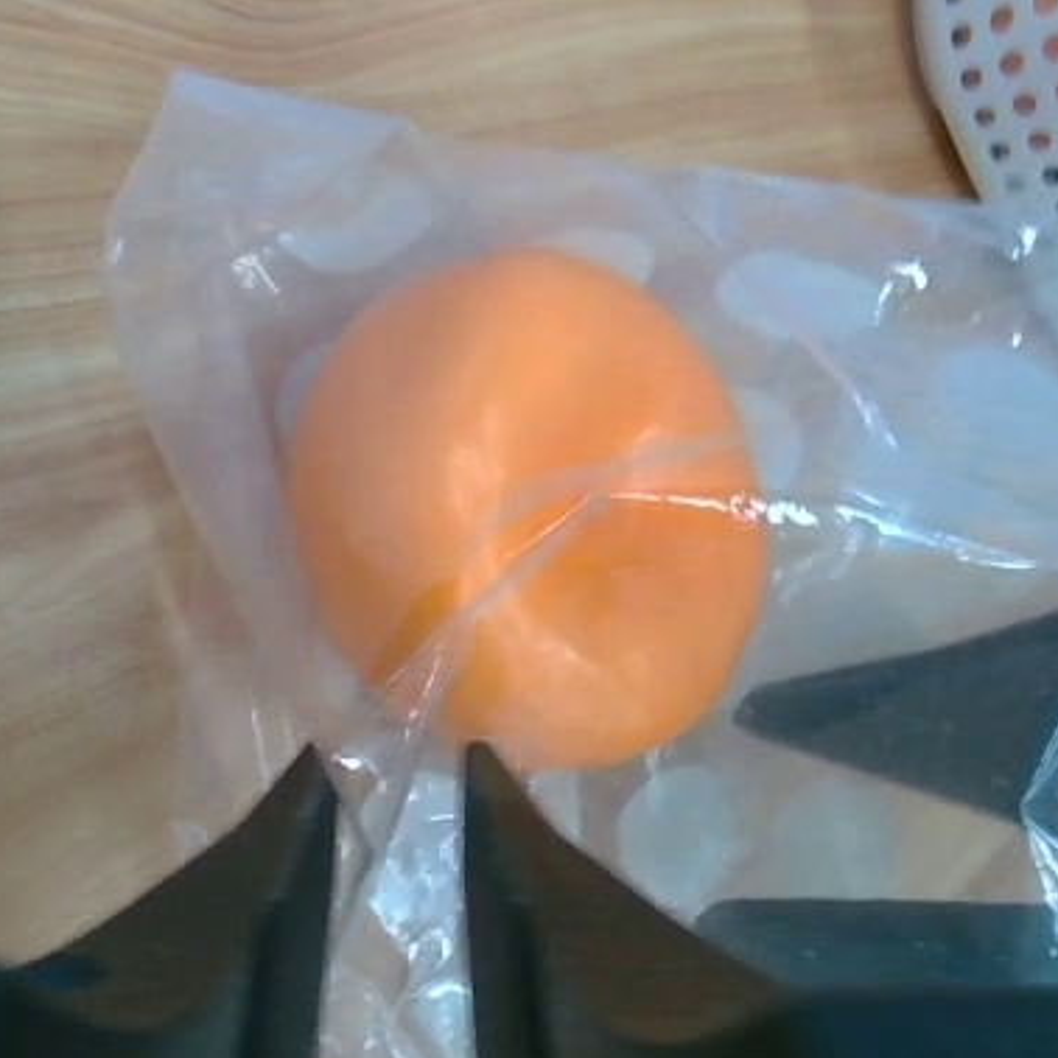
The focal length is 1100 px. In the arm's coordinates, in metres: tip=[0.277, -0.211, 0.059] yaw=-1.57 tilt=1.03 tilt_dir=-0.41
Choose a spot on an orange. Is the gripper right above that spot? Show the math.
Orange: pixel (519, 468)
Going straight down, the gripper lands at: (235, 758)
Offset right in the image ≈ 0.018 m
Offset up in the image ≈ 0.044 m
Image right, in the arm's axes = (cos(yaw), sin(yaw)) = (cos(-1.57), sin(-1.57)) = (0.001, -1.000)
Image up, in the arm's axes = (-sin(yaw), cos(yaw)) = (1.000, 0.001)
Move = offset right * image right + offset up * image up = 0.018 * (0.001, -1.000) + 0.044 * (1.000, 0.001) = (0.044, -0.018) m
Goal = tip + move = (0.277, -0.211) + (0.044, -0.018) = (0.321, -0.229) m
Distance to move = sqrt(0.044^2 + (-0.018)^2) = 0.048 m
Lined up (within 0.02 m)? 0.048 >= 0.02, so no
